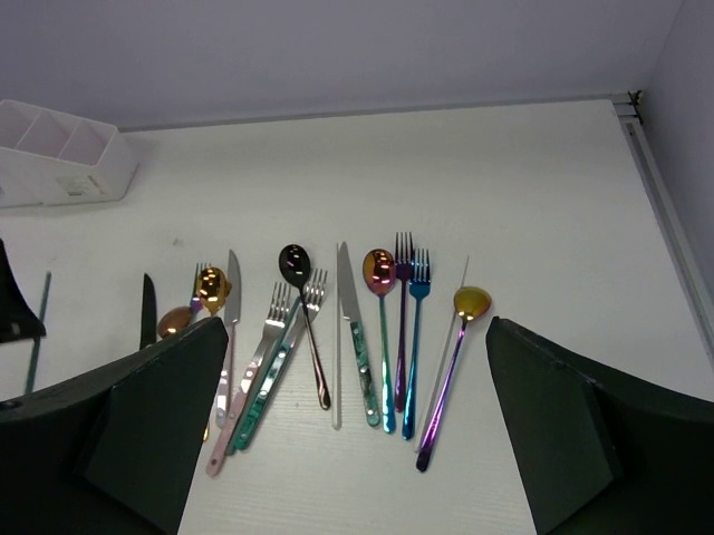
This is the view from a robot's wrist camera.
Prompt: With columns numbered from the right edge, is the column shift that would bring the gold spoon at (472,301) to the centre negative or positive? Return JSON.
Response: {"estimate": "positive"}

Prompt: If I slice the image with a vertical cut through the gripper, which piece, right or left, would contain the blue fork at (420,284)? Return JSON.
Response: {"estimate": "right"}

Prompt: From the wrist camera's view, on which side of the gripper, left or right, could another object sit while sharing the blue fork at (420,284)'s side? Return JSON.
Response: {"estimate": "right"}

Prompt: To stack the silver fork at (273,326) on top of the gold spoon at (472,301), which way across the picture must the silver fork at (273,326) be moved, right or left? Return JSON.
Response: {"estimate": "right"}

